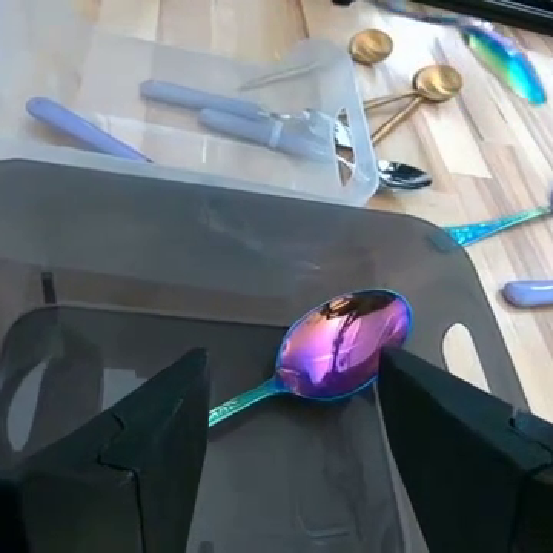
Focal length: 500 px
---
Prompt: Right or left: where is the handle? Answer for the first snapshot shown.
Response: Right

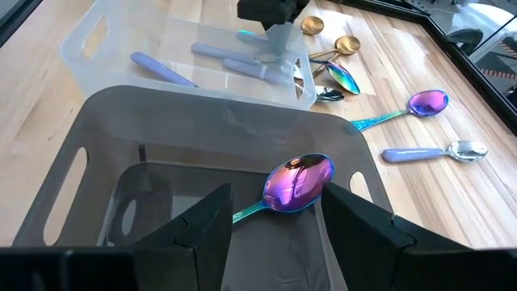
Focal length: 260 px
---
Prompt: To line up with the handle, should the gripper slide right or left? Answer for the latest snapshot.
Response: Right

